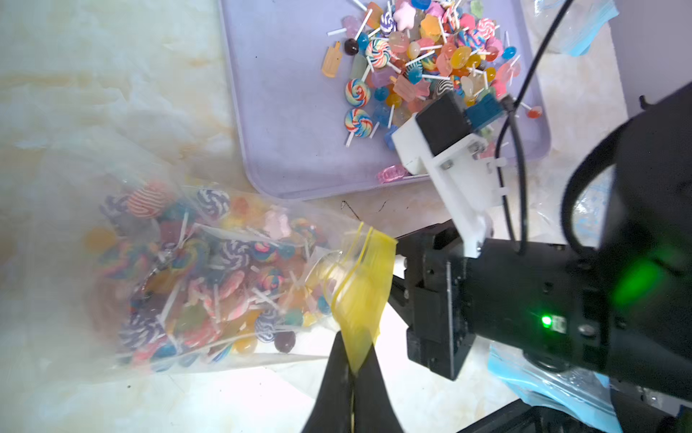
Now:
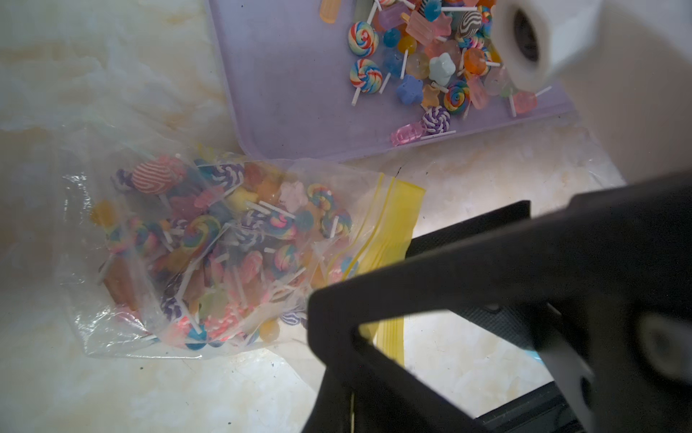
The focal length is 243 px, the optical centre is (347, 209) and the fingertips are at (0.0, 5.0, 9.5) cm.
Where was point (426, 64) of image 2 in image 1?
[409, 117]
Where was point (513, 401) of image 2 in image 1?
[480, 420]
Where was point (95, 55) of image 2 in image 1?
[119, 87]
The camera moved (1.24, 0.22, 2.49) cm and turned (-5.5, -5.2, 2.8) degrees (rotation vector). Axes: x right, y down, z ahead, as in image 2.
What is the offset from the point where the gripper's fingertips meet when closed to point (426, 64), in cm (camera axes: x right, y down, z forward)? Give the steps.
Same point in image 1: (409, 117)
Lens distortion: small
With the camera's turn undone = (409, 117) rotated by (5.5, 5.2, -2.8) degrees = (431, 82)
Disparity in y = 82 − 64 = 18 px
Pixels from centre = 82 − 209 = -127 px
Depth = (focal length × move down − pixels from centre × move ahead) ÷ disparity = (243 × 0.22 − (-127) × 2.49) ÷ 18 = (53.46 − (-316.23)) ÷ 18 = 369.69 ÷ 18 = 20.5 cm
Right of the camera ≈ 6.7 cm
Down from the camera ≈ -11.5 cm
Offset = (right, down, depth) − fingertips = (6.7, -11.5, 20.5) − (0.0, 5.0, 9.5) = (6.7, -16.5, 11.0) cm
Between the fingers? no
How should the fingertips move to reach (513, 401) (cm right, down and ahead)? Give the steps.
Same point in image 1: (480, 420)
Lens distortion: small, but non-square pixels can throw off triangulation
Depth ≈ 23.9 cm
Right of the camera ≈ 16.4 cm
Down from the camera ≈ 17.8 cm
Offset = (right, down, depth) − fingertips = (16.4, 17.8, 23.9) − (0.0, 5.0, 9.5) = (16.4, 12.8, 14.4) cm
Between the fingers? no
